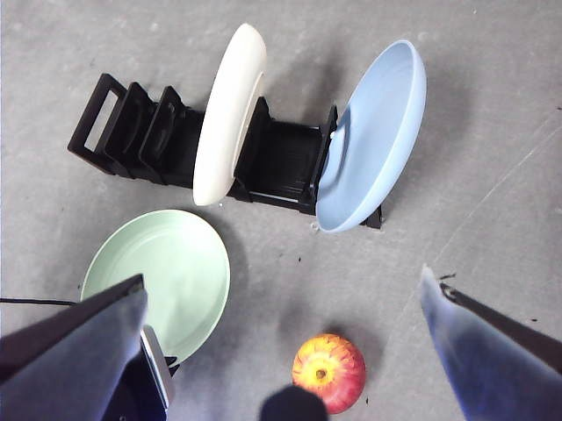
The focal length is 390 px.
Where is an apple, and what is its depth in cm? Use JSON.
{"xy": [329, 371], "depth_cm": 36.9}
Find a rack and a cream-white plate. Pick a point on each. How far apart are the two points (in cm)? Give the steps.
Rack: at (133, 132), depth ~ 55.3 cm
Cream-white plate: at (230, 109), depth ~ 34.1 cm
Gap in the image plane ~ 16.8 cm
Depth gap = 55.3 - 34.1 = 21.2 cm
Distance = sqrt(gap in the image plane**2 + depth gap**2) = sqrt(16.8**2 + 21.2**2) = 27.0 cm
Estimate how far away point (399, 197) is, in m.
0.470
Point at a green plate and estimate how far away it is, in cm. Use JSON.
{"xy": [159, 273], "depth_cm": 50.9}
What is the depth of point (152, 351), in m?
0.305
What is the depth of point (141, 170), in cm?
53.8
